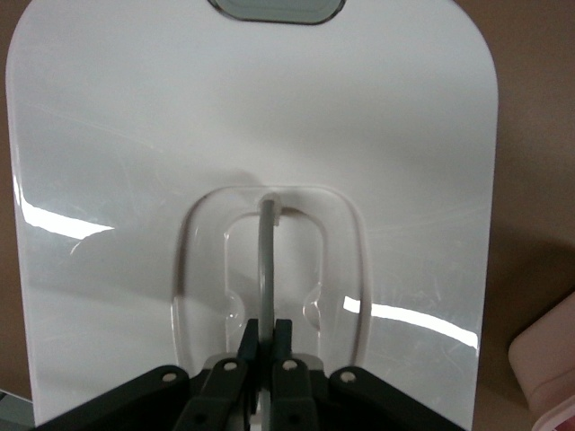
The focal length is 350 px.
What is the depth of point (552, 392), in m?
0.398
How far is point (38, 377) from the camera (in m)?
0.179
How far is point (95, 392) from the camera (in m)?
0.182
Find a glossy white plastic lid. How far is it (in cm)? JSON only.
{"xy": [158, 112], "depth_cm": 16.5}
